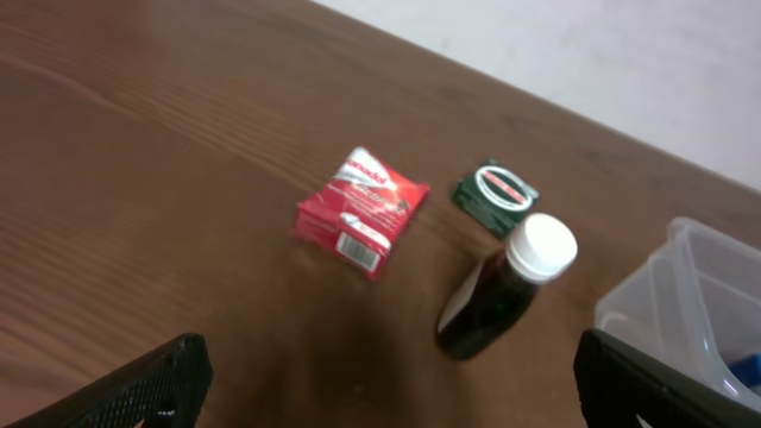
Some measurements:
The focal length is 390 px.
[request] Depth estimate for the white cap, please. Use millimetres.
[reply] About 188 millimetres from the camera.
[request] Edge to edge, how wide is the white cap, in millimetres?
[reply] Looks like 35 millimetres.
[request] Q: distance between the bottle located at <490, 302> and the white cap located at <542, 249>, in millimetres?
[reply] approx 45 millimetres
